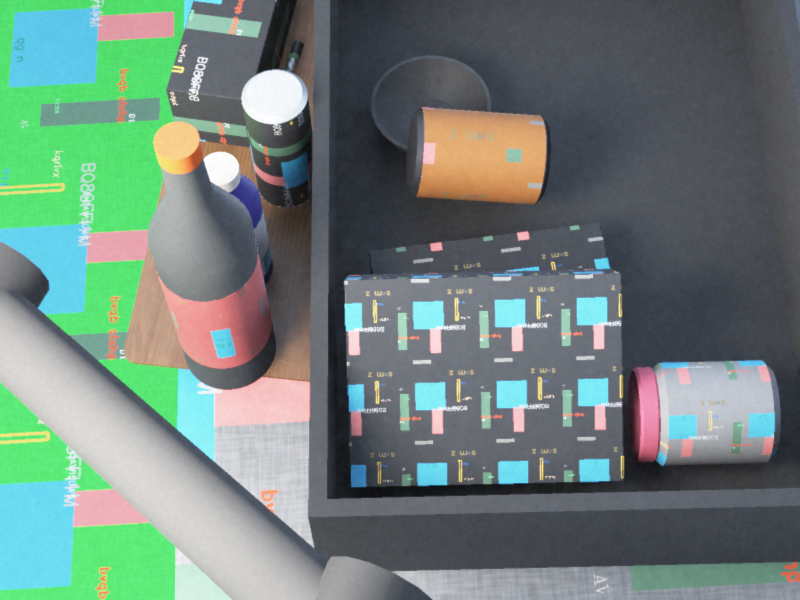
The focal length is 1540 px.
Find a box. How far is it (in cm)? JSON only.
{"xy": [484, 377], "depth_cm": 115.2}
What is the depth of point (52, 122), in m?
2.256
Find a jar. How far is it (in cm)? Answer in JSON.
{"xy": [704, 413], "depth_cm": 115.2}
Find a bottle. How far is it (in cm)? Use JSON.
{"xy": [209, 268], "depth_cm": 108.9}
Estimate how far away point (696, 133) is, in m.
1.364
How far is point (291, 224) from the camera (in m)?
1.331
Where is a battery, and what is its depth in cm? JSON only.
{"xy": [294, 57], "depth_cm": 140.4}
